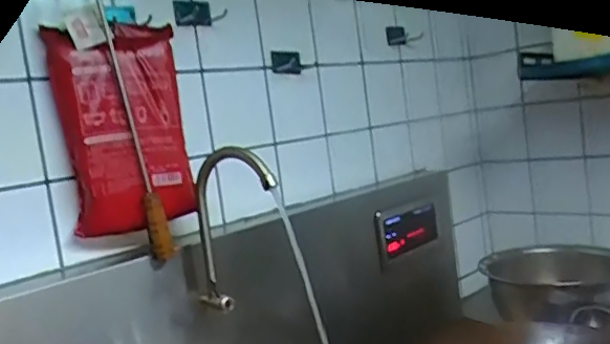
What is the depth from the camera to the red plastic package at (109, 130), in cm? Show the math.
Edge pixels: (113, 25), (141, 229)
Physical span parallel to the image plane ≈ 30.5 cm
Apparent span = √((141 − 113)² + (229 − 25)²) = 206 px
Focal length ≈ 590 px
Distance = focal length × physical span ÷ apparent span = 590 × 30.5 ÷ 206 = 87.4 cm
